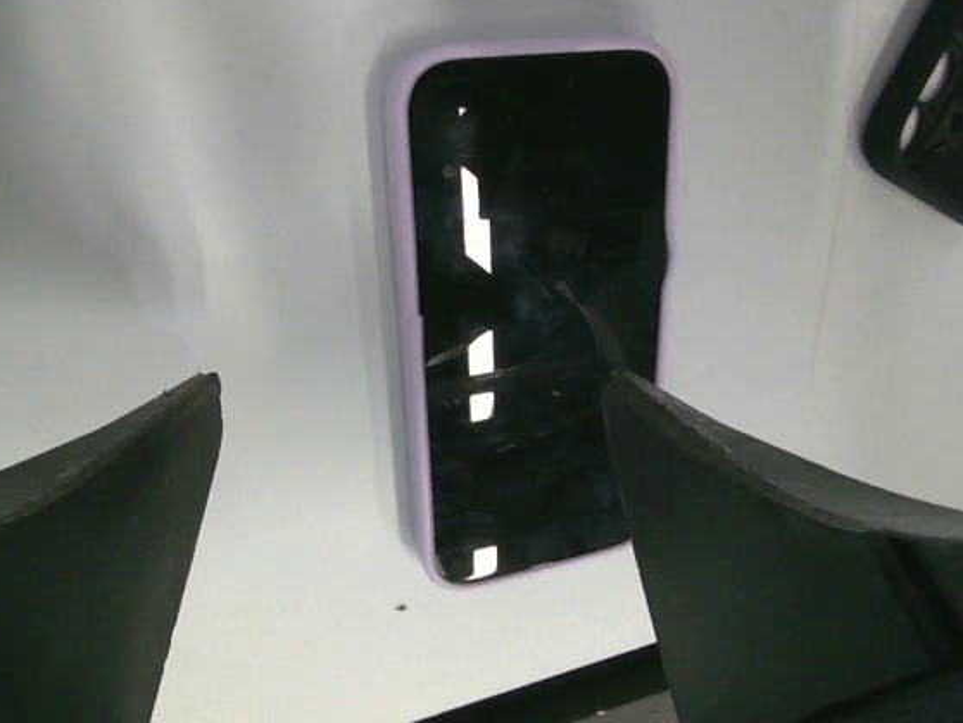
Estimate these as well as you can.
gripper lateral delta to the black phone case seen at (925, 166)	160 millimetres to the right
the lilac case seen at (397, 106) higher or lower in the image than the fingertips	higher
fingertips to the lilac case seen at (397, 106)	64 millimetres
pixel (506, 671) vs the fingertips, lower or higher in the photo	lower
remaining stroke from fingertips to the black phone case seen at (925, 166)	80 millimetres
